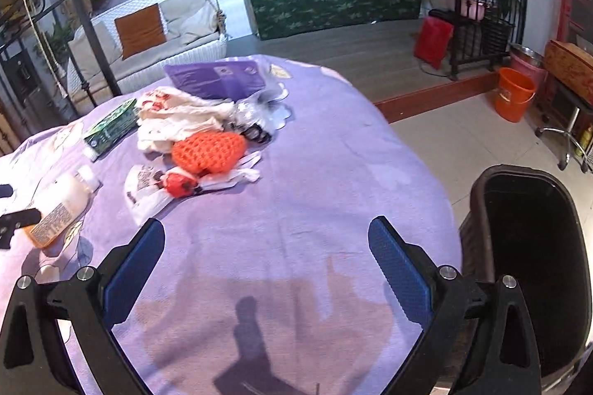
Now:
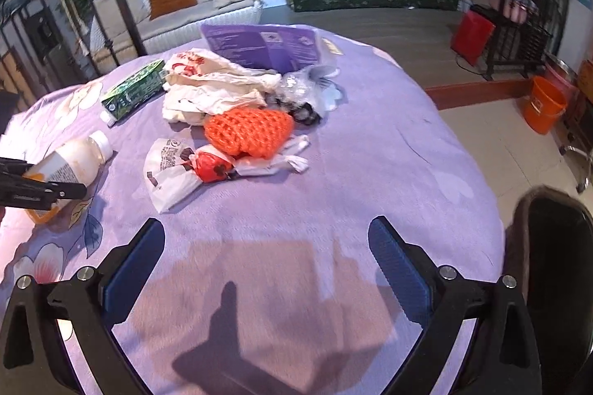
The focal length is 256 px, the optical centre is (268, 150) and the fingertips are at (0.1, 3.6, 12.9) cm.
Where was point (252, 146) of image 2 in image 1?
[208, 163]
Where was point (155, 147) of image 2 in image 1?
[132, 172]
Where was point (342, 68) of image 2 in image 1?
[291, 90]
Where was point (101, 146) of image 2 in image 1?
[88, 179]
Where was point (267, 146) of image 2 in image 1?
[221, 162]
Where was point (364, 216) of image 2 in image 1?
[306, 210]
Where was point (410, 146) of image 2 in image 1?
[350, 149]
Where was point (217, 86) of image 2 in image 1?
[180, 117]
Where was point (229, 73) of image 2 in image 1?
[190, 105]
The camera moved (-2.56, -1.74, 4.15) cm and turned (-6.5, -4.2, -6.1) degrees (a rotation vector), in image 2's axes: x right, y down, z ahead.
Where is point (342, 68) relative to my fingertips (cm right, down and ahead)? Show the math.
Match in image 1: (291, 90)
Lens distortion: too large to triangulate
Estimated depth: about 31.8 cm
Right of the camera: about 9.9 cm
Down from the camera: about -10.9 cm
Offset = (right, down, depth) - fingertips = (9.9, -10.9, 31.8) - (0.1, 3.6, 12.9) = (9.8, -14.5, 18.9) cm
Between the fingers? no
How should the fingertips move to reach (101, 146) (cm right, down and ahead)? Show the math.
Match in image 1: (88, 179)
Lens distortion: too large to triangulate
Estimated depth: about 26.9 cm
Right of the camera: about -20.8 cm
Down from the camera: about -0.5 cm
Offset = (right, down, depth) - fingertips = (-20.8, -0.5, 26.9) - (0.1, 3.6, 12.9) = (-20.9, -4.1, 14.0) cm
Between the fingers? no
